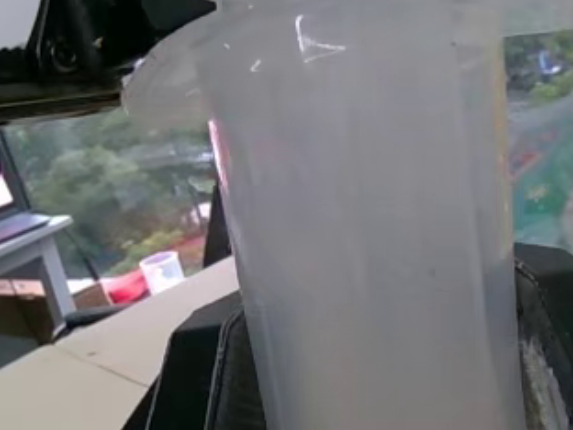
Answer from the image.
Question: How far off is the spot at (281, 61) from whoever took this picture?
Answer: around 74 millimeters

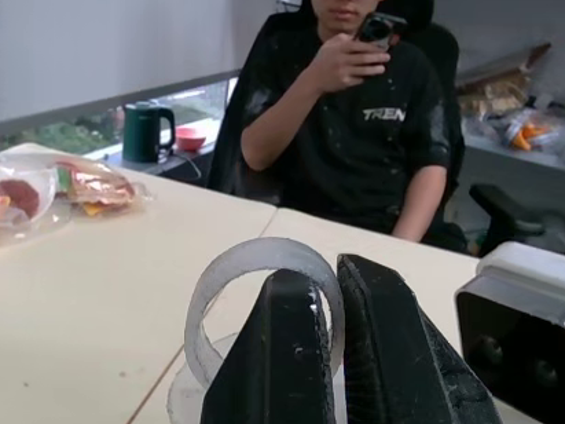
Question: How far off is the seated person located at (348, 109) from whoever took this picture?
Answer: around 1095 millimeters

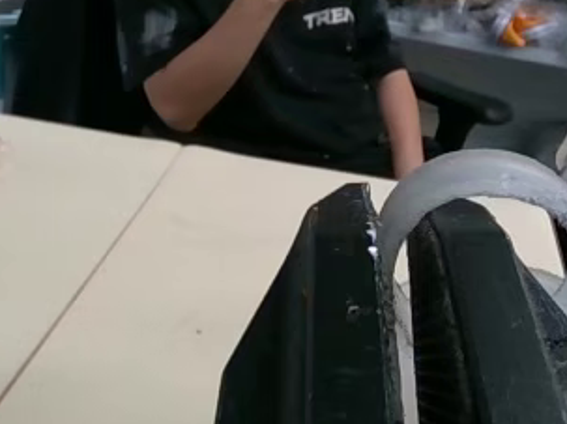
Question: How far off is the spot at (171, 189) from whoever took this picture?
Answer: around 654 millimeters

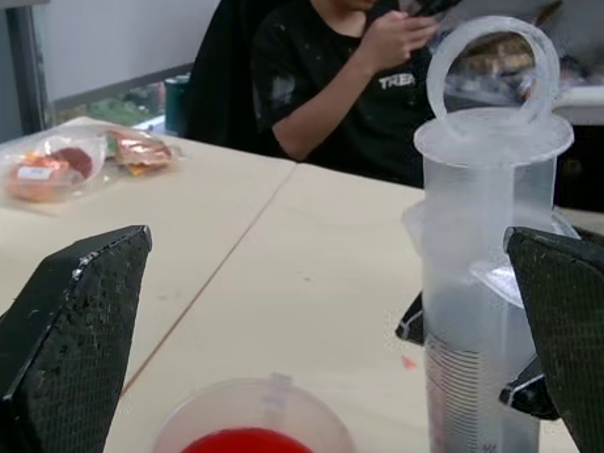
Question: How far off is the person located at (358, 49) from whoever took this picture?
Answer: around 981 millimeters

